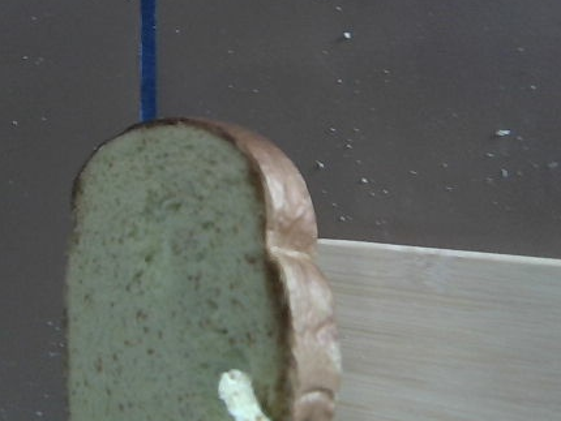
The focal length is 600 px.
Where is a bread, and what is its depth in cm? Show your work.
Location: (195, 282)
Edges: (67, 285), (326, 285)
Size in pixels = 326 - 67 = 259 px
Real size: about 7.4 cm
Distance from the camera = focal length * real size / size in pixels = 600 * 7.4 / 259 = 17.1 cm
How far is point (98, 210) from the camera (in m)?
0.173
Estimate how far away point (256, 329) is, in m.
0.147
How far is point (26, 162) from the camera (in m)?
0.356
